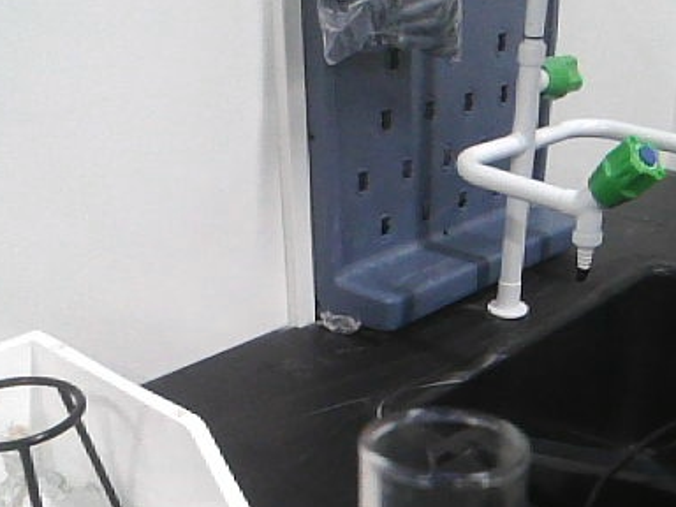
Q1. closest to cam between the green-capped tap at (627, 169) and the blue pegboard at (405, 233)?
(A) the blue pegboard
(B) the green-capped tap
A1. B

Q2. I'm wondering whether the green-capped tap at (627, 169) is less wide than 3 in.
(A) Yes
(B) No
A2. A

Q3. The green-capped tap at (627, 169) — real length?
(A) 2.2 in
(B) 3.3 in
(C) 7.6 in
(D) 5.0 in
A3. A

